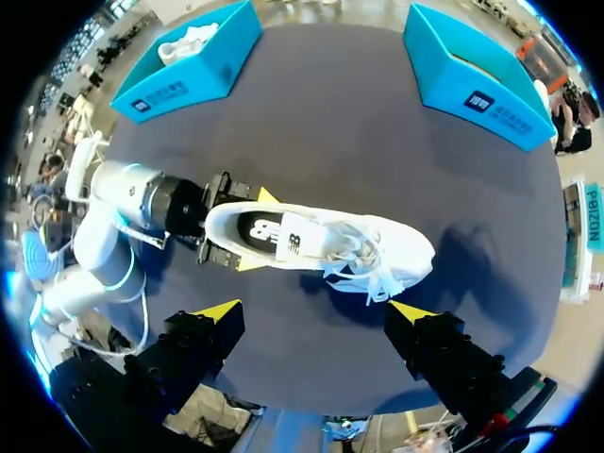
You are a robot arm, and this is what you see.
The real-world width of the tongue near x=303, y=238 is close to 5.2 cm.
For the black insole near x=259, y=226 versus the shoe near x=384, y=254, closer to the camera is the shoe.
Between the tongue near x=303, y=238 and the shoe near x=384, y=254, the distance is 9.4 cm.
